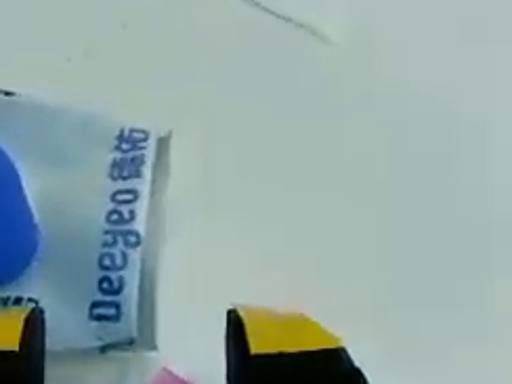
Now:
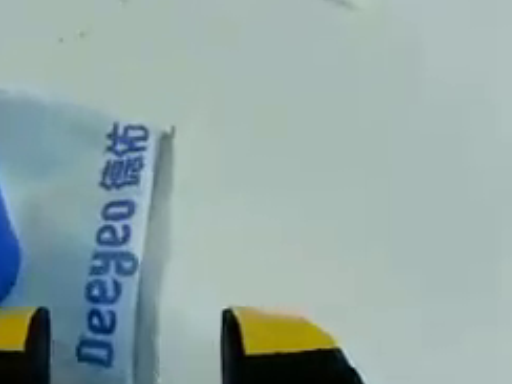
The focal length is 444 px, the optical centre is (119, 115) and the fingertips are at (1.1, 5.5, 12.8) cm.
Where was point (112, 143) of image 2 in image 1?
[118, 143]
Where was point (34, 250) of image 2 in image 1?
[51, 232]
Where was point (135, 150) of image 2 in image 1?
[137, 148]
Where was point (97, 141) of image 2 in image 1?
[106, 142]
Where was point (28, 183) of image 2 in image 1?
[45, 175]
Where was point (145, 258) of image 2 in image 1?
[147, 235]
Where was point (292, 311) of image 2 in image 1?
[292, 308]
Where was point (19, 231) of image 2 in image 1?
[38, 216]
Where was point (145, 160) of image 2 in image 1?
[146, 157]
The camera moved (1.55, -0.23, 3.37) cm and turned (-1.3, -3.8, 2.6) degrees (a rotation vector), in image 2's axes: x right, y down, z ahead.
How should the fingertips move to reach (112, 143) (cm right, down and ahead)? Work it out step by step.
In image 1: (118, 143)
Lens distortion: small
Without the rotation = (118, 143) rotated by (1.3, 3.8, -2.6) degrees = (149, 132)
Shift in x = 149 - 112 = 37 px
Pixels from centre = 149 - 119 = 30 px
Depth = (focal length × move right - pixels from centre × move ahead) / shift = (444 × 1.55 - 30 × 3.37) / 37 = (688.2 - 101.1) / 37 = 587.1 / 37 = 15.9 cm
Right of the camera = (x - centre x) × depth / focal length = (112 - 119) × 15.9 / 444 = -0.3 cm
Down from the camera = (y - centre y) × depth / focal length = (143 - 115) × 15.9 / 444 = 1.0 cm
Offset = (right, down, depth) - fingertips = (-0.3, 1.0, 15.9) - (1.1, 5.5, 12.8) = (-1.4, -4.5, 3.1) cm
Between the fingers? no
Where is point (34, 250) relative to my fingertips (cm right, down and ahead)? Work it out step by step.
In image 1: (51, 232)
Lens distortion: small
Without the rotation = (51, 232) rotated by (1.3, 3.8, -2.6) degrees = (86, 223)
Shift in x = 86 - 34 = 52 px
Pixels from centre = 86 - 119 = -33 px
Depth = (focal length × move right - pixels from centre × move ahead) / shift = (444 × 1.55 - (-33) × 3.37) / 52 = (688.2 - (-111.21)) / 52 = 799.41 / 52 = 15.4 cm
Right of the camera ≈ -3.1 cm
Down from the camera ≈ 4.9 cm
Offset = (right, down, depth) - fingertips = (-3.1, 4.9, 15.4) - (1.1, 5.5, 12.8) = (-4.2, -0.6, 2.6) cm
Between the fingers? no
